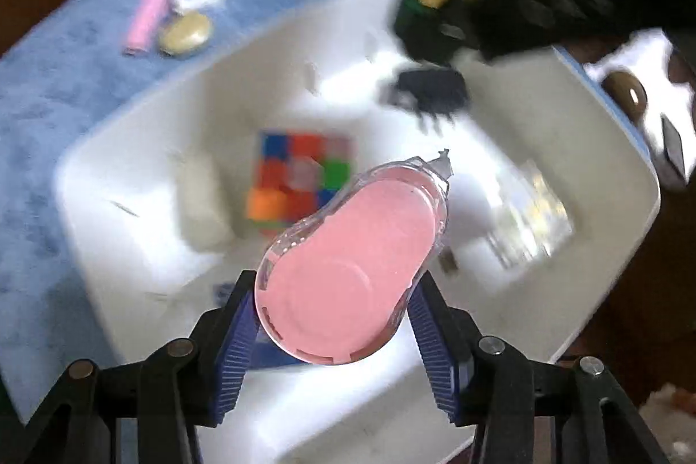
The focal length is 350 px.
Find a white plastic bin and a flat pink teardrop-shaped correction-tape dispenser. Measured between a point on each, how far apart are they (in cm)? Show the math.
White plastic bin: at (612, 150), depth ≈ 18.1 cm
Flat pink teardrop-shaped correction-tape dispenser: at (349, 265), depth ≈ 10.1 cm
Difference across the image ≈ 19.0 cm
Depth difference = 18.1 − 10.1 = 8.0 cm
Straight-line distance = √(difference across the image² + depth difference²) = √(19.0² + 8.0²) = 20.6 cm
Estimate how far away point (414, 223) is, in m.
0.103
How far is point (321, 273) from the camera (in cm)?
10.1
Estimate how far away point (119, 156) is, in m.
0.187
